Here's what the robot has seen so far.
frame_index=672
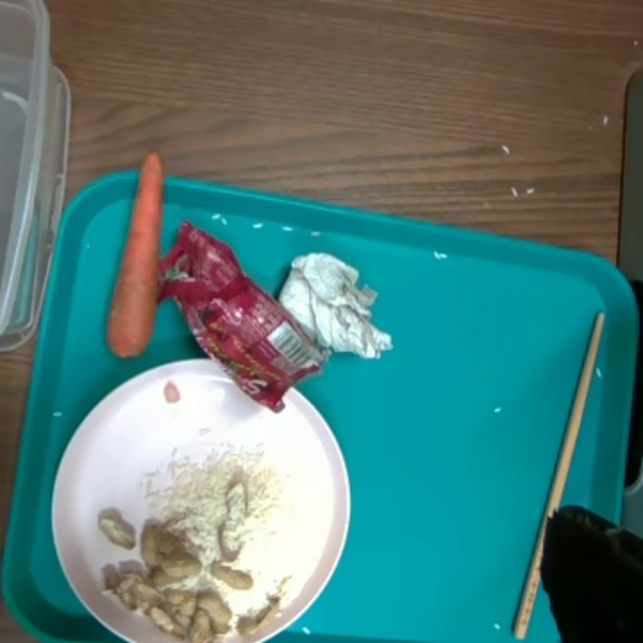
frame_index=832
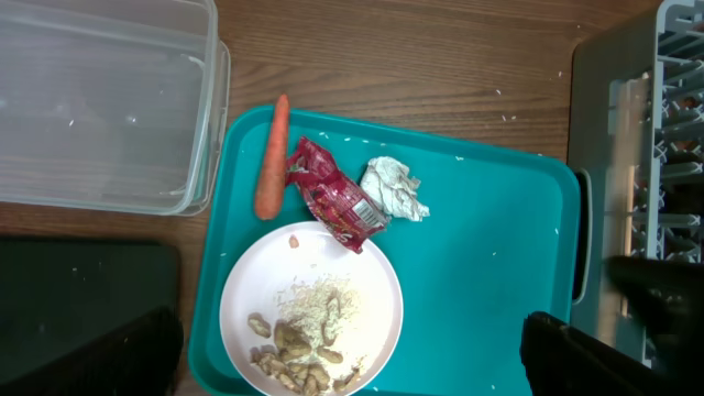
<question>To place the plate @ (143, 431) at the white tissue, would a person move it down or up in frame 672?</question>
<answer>up</answer>
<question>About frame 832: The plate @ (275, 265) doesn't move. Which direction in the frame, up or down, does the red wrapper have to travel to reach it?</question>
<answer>down</answer>
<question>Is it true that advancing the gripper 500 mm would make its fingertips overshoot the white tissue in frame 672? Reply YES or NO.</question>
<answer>YES</answer>
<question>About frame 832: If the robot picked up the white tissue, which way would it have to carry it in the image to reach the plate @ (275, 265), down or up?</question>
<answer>down</answer>
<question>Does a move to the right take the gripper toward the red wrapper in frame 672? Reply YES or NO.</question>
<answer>NO</answer>
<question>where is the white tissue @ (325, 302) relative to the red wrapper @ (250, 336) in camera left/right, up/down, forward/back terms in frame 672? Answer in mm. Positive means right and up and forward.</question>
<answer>(47, 21, -8)</answer>
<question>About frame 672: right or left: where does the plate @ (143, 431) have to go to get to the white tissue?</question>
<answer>right</answer>
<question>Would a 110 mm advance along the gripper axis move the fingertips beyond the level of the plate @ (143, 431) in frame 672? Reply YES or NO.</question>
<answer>NO</answer>
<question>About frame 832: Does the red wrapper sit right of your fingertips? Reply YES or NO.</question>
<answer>NO</answer>
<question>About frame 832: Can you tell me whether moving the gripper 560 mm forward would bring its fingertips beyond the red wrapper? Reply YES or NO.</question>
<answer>YES</answer>
